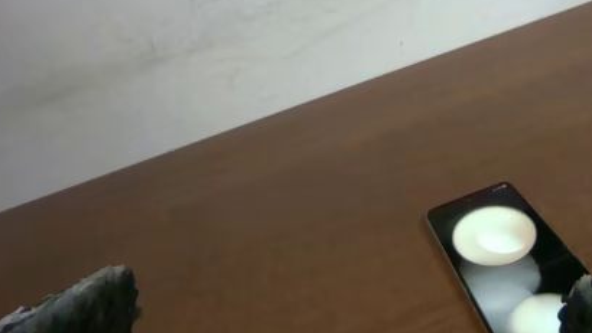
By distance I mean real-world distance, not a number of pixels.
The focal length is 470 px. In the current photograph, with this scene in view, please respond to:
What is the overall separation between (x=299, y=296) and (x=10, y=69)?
47.3cm

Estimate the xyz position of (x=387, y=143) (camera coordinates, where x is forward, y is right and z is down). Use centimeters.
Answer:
(47.1, 9.4, -2.4)

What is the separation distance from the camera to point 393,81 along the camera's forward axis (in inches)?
23.08

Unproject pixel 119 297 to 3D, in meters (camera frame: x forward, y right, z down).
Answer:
(0.097, -0.033, 0.025)

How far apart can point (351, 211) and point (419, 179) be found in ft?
0.215

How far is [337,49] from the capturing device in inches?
23.47

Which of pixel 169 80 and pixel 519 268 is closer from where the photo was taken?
pixel 519 268

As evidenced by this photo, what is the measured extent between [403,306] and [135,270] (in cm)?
26.2

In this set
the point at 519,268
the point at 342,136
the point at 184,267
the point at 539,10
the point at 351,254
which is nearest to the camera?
the point at 519,268

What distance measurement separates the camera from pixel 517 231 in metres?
0.308

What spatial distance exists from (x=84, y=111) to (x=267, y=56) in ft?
0.794

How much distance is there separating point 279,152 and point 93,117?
260 mm

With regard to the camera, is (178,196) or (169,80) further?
(169,80)

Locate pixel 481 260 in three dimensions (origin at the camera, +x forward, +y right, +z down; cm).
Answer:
(30.3, 12.4, 6.3)

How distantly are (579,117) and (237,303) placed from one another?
32.7 centimetres

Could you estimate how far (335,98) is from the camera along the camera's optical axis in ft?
1.983

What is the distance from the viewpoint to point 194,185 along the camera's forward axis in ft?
1.810

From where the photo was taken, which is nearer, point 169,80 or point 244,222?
point 244,222

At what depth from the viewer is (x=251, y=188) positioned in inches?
19.61

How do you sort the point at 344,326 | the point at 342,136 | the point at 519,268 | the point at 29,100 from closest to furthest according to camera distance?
the point at 519,268, the point at 344,326, the point at 342,136, the point at 29,100

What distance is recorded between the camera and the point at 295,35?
1.924ft

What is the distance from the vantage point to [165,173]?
0.603m

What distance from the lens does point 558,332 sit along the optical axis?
0.243m
